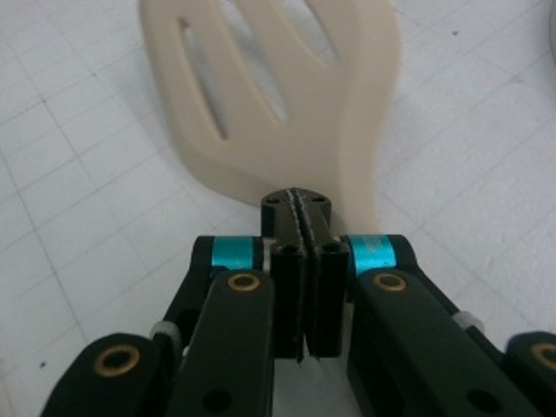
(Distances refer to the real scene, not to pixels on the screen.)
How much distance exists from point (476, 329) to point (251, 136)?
78mm

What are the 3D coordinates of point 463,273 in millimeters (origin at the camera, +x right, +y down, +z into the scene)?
(49, 17, 104)

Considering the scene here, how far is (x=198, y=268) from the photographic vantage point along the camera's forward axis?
3.11 inches

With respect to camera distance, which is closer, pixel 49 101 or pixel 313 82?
pixel 313 82

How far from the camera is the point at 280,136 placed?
113 mm

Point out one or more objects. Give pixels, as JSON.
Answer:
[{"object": "cream spatula", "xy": [277, 89]}]

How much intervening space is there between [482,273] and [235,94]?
0.086 m

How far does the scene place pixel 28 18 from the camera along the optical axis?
0.182 m

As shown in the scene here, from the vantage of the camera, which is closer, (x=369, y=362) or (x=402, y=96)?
(x=369, y=362)

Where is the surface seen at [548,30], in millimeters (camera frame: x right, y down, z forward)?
(102, -68, 149)

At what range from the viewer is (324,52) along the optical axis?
15.2cm

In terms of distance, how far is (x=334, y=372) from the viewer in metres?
0.083

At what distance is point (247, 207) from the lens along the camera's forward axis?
0.119 meters

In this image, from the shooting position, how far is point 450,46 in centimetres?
14.9

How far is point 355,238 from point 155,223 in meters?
0.065

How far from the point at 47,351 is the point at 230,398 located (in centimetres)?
7.9

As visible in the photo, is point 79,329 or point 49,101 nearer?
point 79,329

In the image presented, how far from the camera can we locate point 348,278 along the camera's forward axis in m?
0.077
